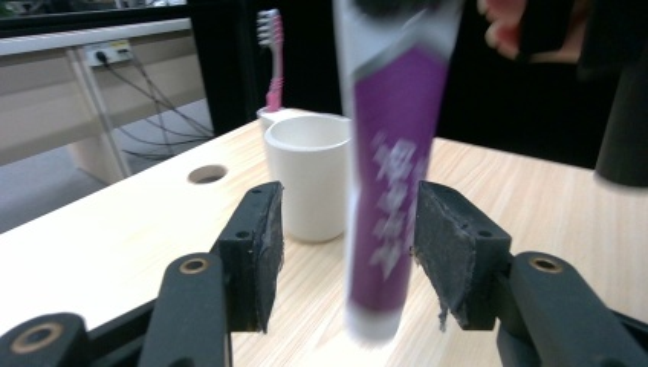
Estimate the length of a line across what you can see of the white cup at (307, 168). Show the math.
Actual span ≈ 11.9 cm
Opposite edges: (307, 113), (307, 242)
Apparent span = 242 − 113 = 129 px
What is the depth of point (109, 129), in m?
1.447
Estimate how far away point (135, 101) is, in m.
1.492
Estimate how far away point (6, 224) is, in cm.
146.0
